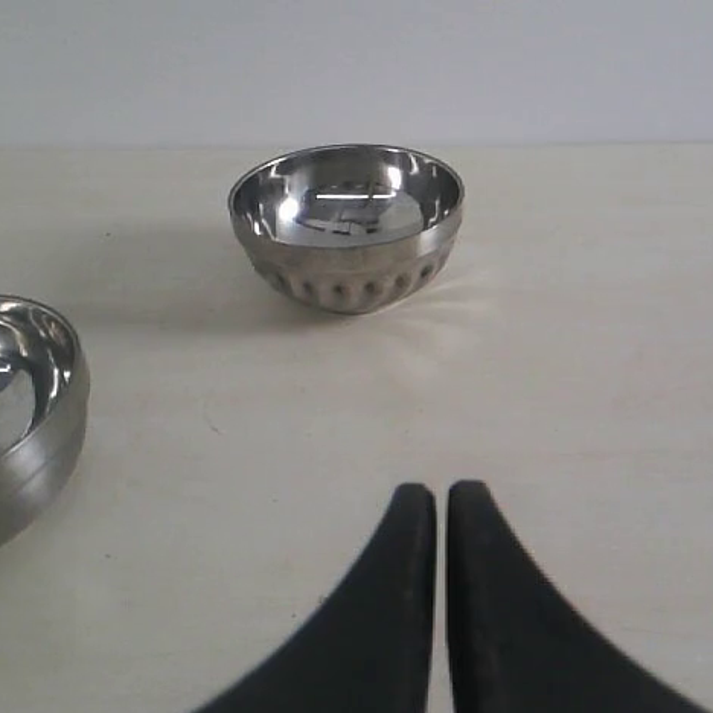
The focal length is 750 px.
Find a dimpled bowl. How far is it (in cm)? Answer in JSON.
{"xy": [346, 224], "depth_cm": 46.5}
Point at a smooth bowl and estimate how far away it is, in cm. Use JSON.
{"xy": [8, 413], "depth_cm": 36.7}
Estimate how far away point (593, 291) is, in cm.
47.7
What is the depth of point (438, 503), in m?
0.106
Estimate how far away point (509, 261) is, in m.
0.508
